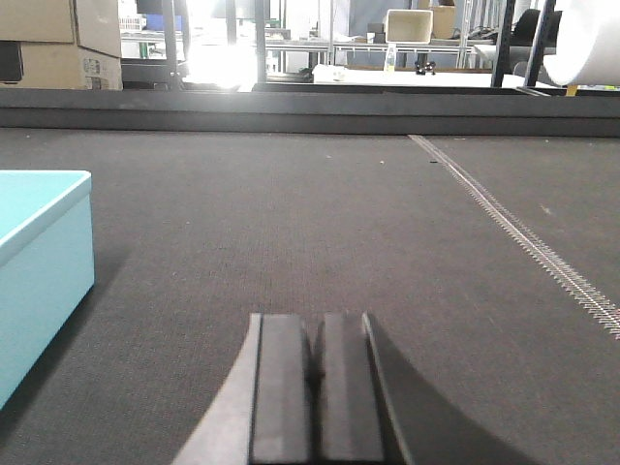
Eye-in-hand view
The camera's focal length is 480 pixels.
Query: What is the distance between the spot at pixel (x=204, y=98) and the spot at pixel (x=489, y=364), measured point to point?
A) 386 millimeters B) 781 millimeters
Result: B) 781 millimeters
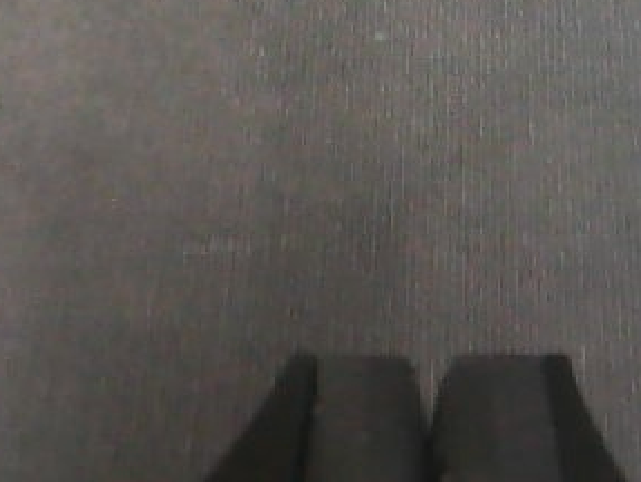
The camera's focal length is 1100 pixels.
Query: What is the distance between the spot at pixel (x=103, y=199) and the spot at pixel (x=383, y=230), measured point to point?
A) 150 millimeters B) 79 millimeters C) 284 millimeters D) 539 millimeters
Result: B) 79 millimeters
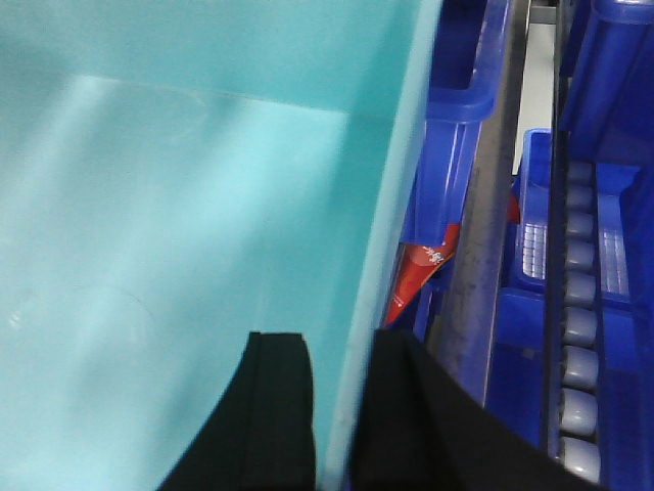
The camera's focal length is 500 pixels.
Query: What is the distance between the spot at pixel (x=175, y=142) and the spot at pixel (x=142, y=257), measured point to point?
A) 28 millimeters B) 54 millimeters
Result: B) 54 millimeters
